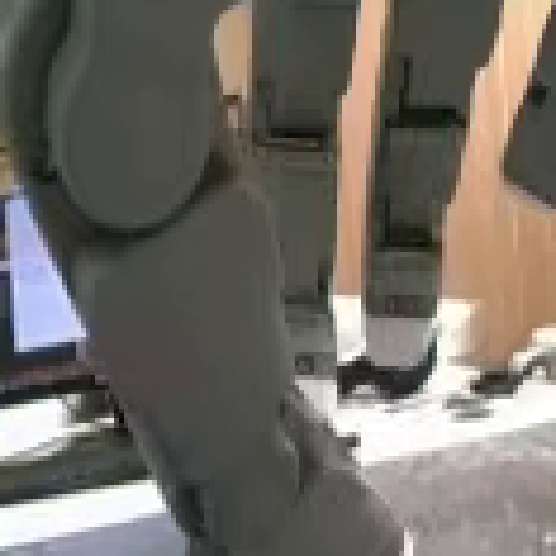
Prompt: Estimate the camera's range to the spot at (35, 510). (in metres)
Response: The camera is 0.764 metres from the spot at (35, 510).

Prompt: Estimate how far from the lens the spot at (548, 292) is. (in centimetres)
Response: Close to 274.6 centimetres.

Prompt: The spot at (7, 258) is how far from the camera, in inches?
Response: It's 41.8 inches away.

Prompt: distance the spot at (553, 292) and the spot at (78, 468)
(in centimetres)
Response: Approximately 238.0 centimetres.

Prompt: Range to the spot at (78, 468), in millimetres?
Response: 860 millimetres, roughly.

